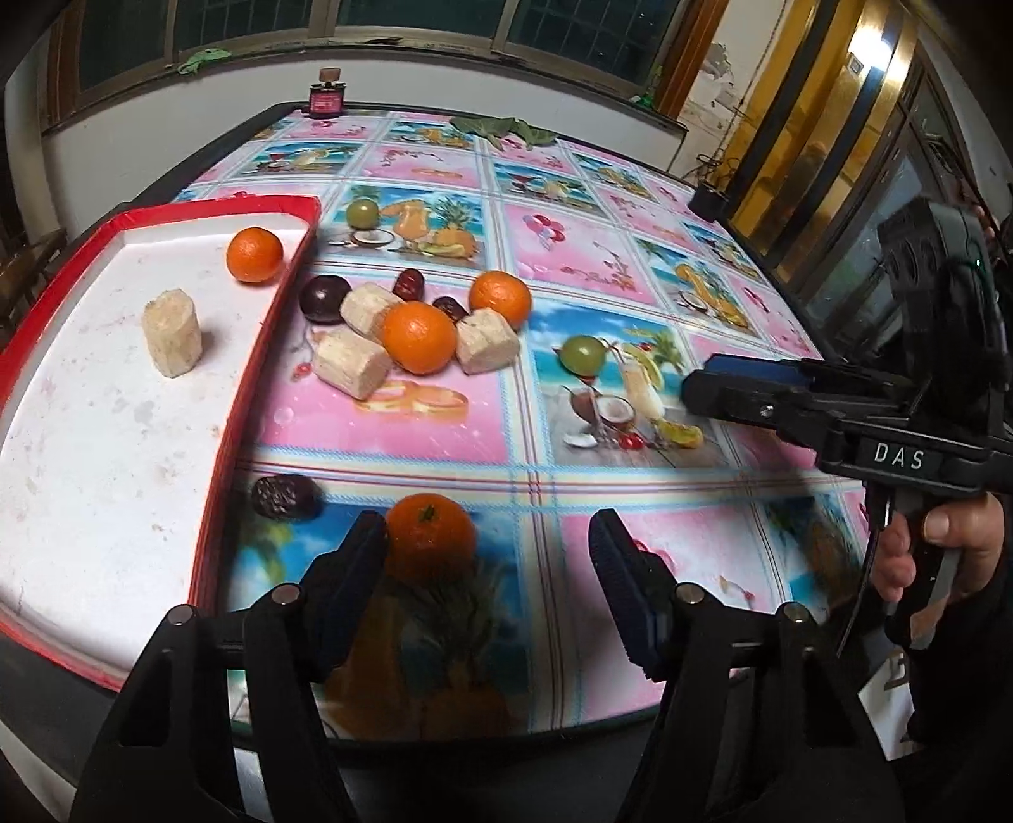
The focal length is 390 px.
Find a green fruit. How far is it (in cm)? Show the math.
Position in the image: (584, 354)
Edges: (563, 345), (602, 365)
Size in the image = sqrt((602 - 563)^2 + (365 - 345)^2) = 44 px
Actual size: about 2.5 cm
Depth = focal length * actual size / size in the image = 390 * 2.5 / 44 = 22.2 cm
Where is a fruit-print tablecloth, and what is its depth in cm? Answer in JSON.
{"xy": [570, 253], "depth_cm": 30.9}
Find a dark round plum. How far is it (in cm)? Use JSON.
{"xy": [324, 300], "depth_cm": 18.7}
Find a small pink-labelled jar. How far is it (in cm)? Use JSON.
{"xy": [326, 99], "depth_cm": 42.2}
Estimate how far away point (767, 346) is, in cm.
32.4
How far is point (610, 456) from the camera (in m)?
0.192
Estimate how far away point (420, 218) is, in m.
0.290
